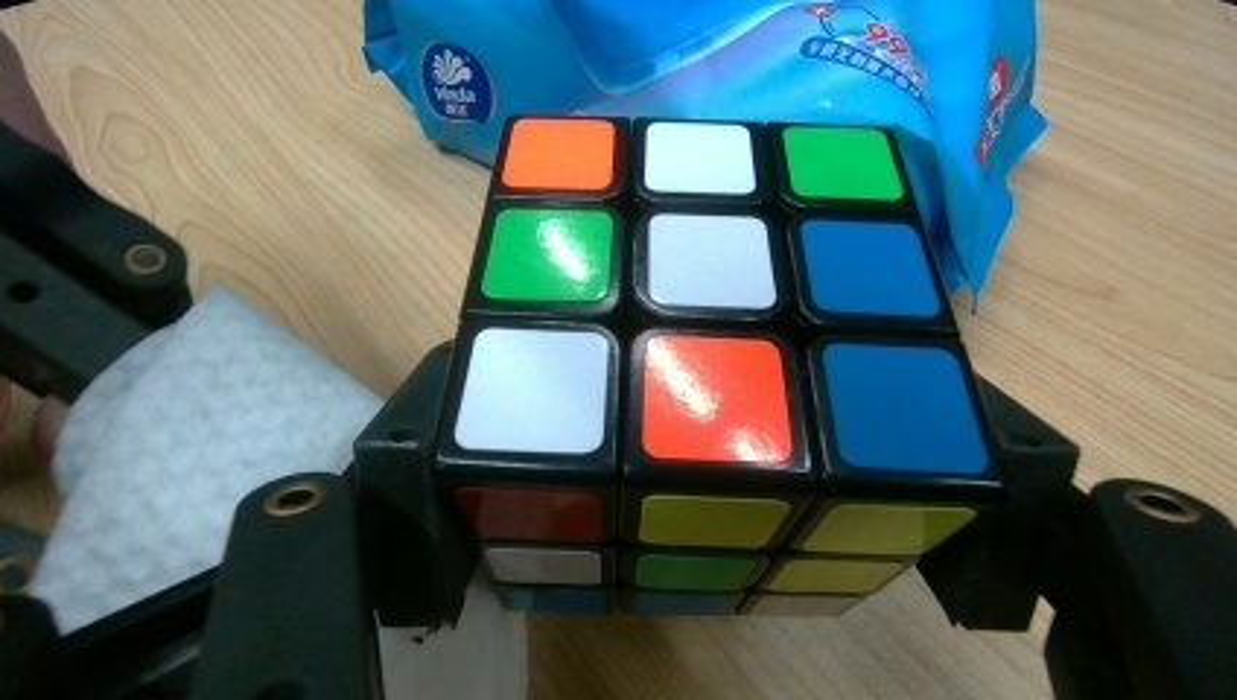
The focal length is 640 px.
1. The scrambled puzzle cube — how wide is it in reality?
About 0.049 m, judging by the image.
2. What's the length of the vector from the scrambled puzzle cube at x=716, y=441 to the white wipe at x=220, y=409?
It's about 0.061 m.
